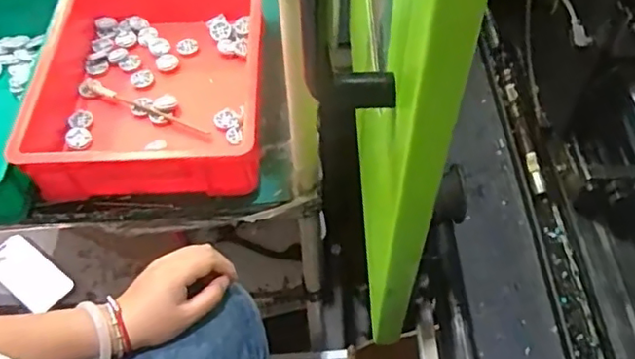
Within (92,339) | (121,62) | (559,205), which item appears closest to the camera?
(92,339)

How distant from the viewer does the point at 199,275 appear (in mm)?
582

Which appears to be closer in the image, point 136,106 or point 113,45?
point 136,106

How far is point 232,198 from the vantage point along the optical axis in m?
0.718

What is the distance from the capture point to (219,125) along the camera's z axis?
2.560ft

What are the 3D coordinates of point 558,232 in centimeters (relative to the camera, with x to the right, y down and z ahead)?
(25.7, 5.7, 63.5)

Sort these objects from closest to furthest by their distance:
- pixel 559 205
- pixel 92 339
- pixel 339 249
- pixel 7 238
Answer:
pixel 92 339
pixel 559 205
pixel 7 238
pixel 339 249

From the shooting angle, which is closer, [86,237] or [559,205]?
[559,205]

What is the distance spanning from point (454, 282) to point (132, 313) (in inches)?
11.84

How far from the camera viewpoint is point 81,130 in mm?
786

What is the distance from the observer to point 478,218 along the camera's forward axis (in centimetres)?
65.1

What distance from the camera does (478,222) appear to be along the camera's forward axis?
0.646 metres

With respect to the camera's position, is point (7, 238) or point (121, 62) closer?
point (121, 62)

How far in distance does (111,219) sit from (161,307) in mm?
199

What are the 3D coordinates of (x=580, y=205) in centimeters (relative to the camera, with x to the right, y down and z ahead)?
(27.7, 2.7, 62.6)

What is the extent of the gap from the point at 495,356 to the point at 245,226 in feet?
1.766

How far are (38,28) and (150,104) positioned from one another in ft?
0.848

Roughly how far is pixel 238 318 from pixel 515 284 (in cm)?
28.5

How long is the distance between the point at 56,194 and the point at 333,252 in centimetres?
88.7

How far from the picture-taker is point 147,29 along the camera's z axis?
894 mm

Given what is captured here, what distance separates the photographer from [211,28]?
34.66 inches

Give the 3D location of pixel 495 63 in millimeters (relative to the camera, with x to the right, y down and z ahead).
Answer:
(234, -152, 785)

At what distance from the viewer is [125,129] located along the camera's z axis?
2.606 ft
